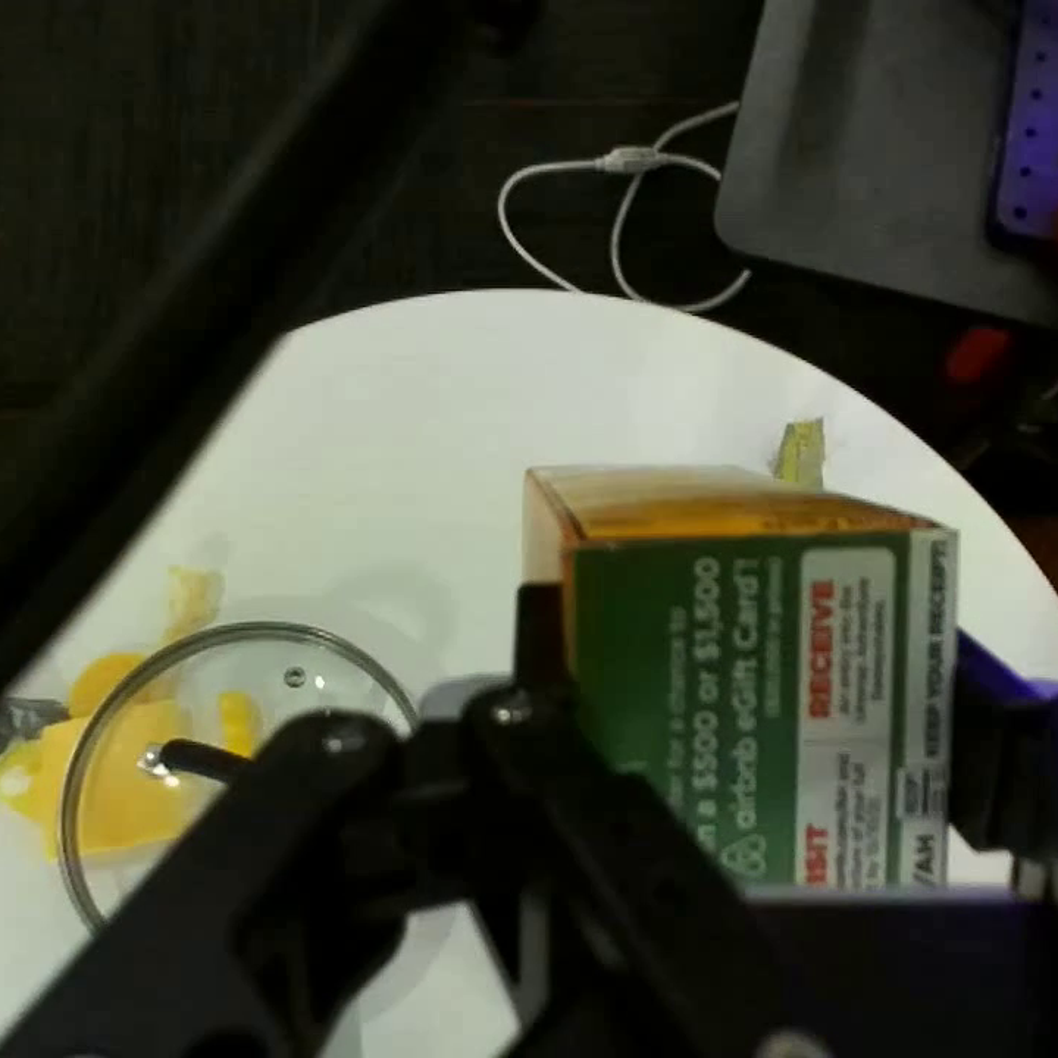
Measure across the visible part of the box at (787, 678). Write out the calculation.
Real span ~ 4.8 cm
Endpoints: (576, 678), (951, 678)
Apparent span = 951 - 576 = 375 px
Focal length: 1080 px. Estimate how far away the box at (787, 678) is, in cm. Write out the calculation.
Depth = focal length * real span / apparent span = 1080 * 4.8 / 375 = 13.8 cm
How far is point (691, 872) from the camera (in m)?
0.091
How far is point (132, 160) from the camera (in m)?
1.452
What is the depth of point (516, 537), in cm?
55.4
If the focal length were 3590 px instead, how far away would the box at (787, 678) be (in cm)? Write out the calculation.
Depth = focal length * real span / apparent span = 3590 * 4.8 / 375 = 46.0 cm
